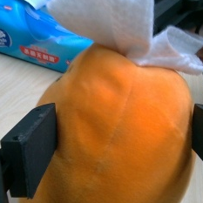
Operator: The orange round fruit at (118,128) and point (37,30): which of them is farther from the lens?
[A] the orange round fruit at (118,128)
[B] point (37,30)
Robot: B
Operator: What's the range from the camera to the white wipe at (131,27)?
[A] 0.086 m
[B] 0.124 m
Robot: A
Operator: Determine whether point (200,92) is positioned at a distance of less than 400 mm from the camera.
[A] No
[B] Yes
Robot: B
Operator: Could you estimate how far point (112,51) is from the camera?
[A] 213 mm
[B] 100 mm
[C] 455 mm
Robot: B
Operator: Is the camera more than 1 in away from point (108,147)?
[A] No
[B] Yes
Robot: B
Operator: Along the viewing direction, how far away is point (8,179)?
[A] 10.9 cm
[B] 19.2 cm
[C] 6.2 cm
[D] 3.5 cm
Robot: C
